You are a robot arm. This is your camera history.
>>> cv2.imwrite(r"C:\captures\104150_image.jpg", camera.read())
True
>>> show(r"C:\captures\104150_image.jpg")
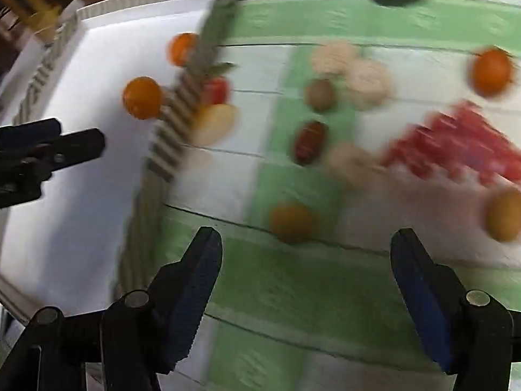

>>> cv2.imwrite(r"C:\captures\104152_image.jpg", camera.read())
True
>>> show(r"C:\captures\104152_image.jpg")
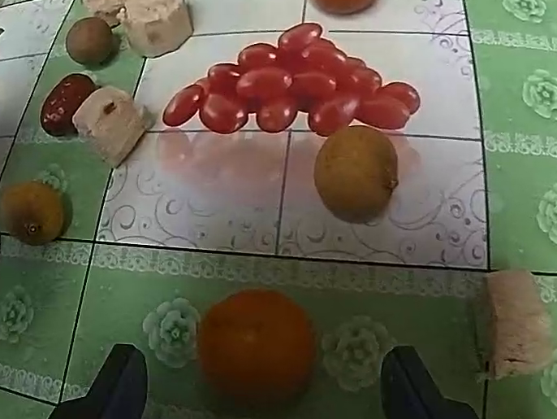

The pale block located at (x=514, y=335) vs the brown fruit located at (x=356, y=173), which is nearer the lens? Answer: The pale block
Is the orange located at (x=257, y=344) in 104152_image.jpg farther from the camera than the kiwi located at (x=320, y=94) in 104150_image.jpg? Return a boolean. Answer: False
